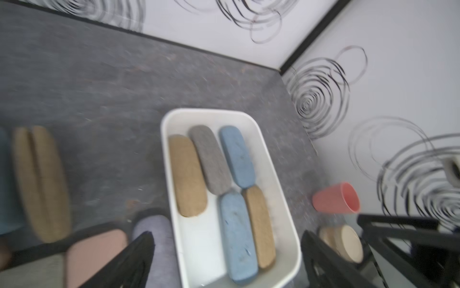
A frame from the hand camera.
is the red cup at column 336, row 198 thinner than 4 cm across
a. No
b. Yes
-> a. No
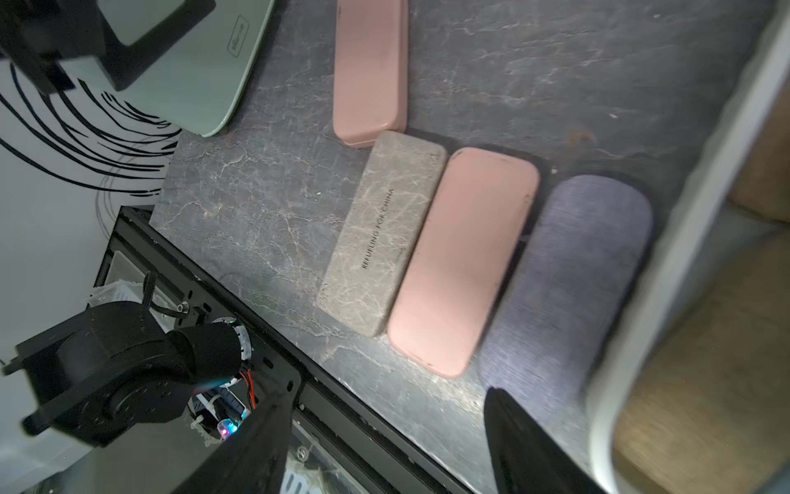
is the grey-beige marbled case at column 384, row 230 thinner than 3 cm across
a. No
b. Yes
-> a. No
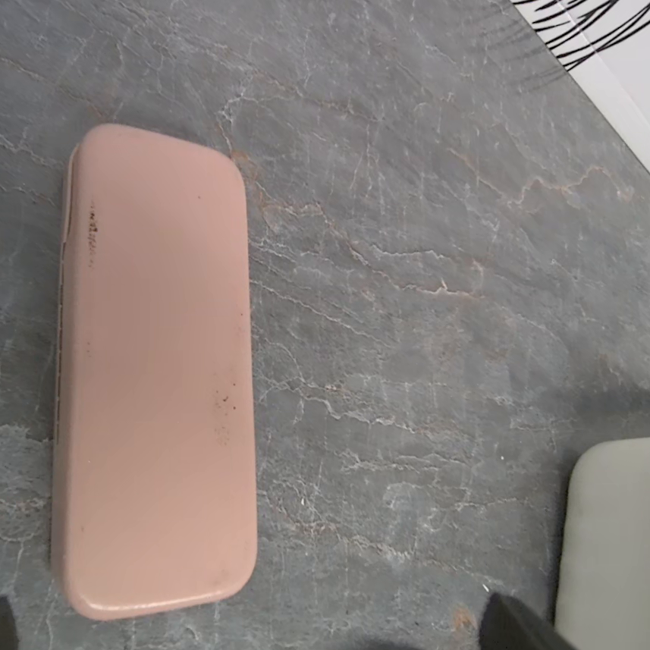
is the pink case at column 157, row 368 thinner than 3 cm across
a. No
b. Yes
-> a. No
